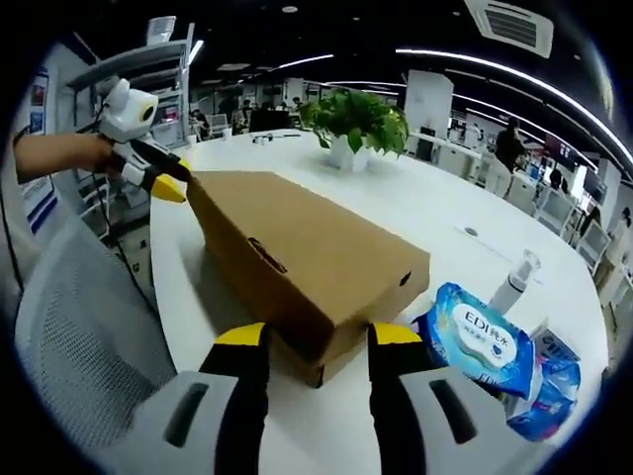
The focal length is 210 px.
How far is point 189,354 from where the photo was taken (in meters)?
0.167

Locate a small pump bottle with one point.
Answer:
(515, 282)

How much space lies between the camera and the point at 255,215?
165mm

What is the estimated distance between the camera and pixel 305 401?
0.147 metres

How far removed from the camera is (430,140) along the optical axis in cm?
277.3

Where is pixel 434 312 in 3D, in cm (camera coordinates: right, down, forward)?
(12.0, 8.1, 17.9)

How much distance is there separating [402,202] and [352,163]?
0.825 ft

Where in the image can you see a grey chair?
(79, 335)

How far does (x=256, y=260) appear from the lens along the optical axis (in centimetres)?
11.9

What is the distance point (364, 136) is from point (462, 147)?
3.264 meters

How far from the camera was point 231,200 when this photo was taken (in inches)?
7.31

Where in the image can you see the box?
(307,267)

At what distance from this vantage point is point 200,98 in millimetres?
4628

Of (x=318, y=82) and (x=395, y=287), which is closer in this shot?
(x=395, y=287)

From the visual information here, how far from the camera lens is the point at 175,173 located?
24.7 centimetres

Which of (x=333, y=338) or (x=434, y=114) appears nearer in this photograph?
(x=333, y=338)

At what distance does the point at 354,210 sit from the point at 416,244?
15.8 cm

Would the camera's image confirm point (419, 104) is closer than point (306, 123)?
No

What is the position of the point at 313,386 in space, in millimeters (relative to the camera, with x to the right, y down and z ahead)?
(-4, 146, 160)

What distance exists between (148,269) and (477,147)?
240.75 inches
